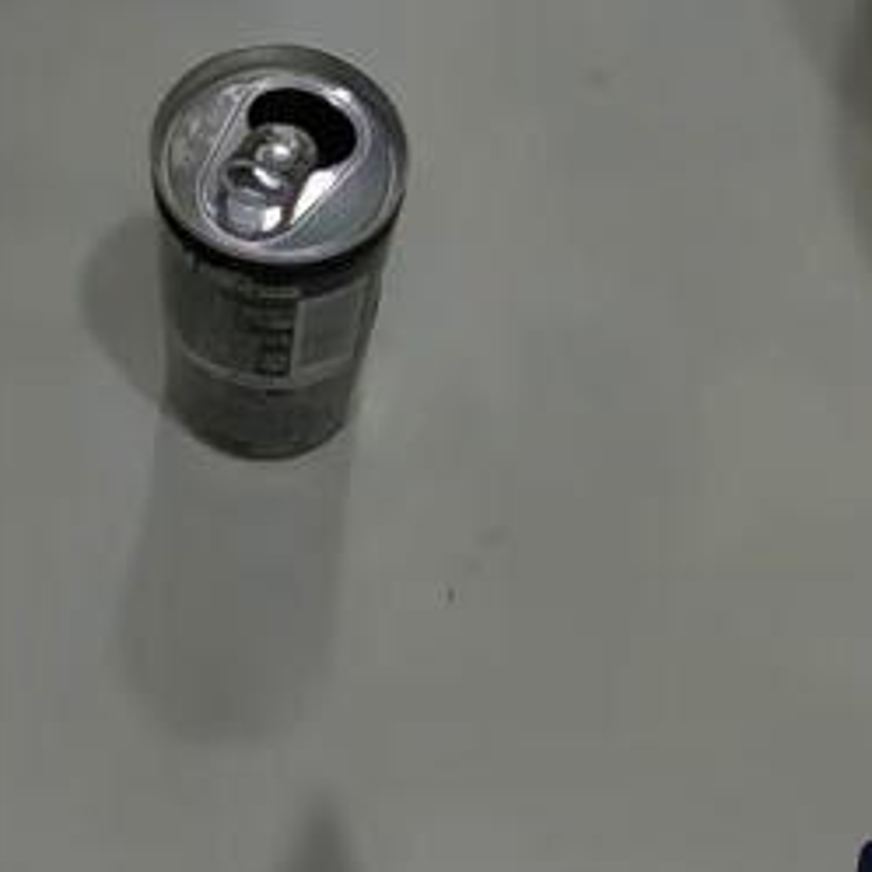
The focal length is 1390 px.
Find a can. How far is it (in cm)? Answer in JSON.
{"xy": [278, 204], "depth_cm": 26.6}
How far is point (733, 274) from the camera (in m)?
0.387
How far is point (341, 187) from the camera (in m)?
0.269
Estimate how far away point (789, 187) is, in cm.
40.0
